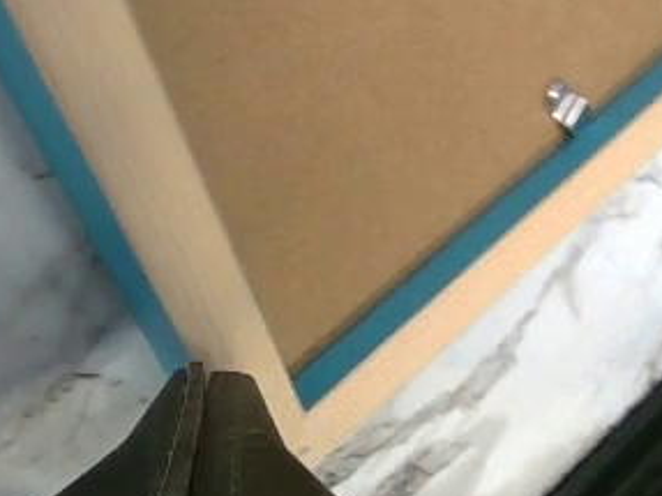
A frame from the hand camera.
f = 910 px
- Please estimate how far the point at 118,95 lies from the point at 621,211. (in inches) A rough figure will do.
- Straight line: 7 inches.
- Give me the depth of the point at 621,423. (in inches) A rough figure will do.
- 13 inches or so.
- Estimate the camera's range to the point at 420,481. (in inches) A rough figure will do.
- Approximately 10 inches.
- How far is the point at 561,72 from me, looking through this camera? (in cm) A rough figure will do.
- 21 centimeters or so.
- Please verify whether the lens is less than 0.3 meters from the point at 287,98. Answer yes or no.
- Yes
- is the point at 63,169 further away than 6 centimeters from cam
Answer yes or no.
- Yes
